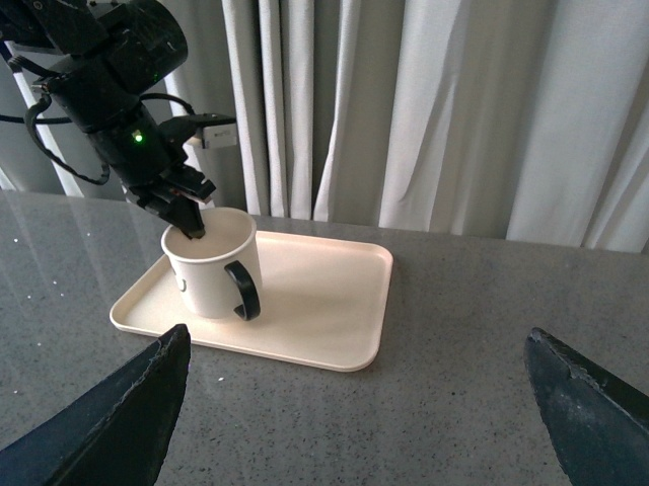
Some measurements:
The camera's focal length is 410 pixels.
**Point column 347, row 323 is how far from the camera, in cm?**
That's 45.6 centimetres.

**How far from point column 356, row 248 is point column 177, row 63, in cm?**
My estimate is 33.9 centimetres.

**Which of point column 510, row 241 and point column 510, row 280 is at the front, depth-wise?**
Point column 510, row 280, by the look of it.

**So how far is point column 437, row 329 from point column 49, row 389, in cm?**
Just about 39.8 centimetres.

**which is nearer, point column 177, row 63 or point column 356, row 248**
That's point column 177, row 63.

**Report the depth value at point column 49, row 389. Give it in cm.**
Looks like 38.4 centimetres.

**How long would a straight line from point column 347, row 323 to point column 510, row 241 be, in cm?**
About 31.2 centimetres apart.

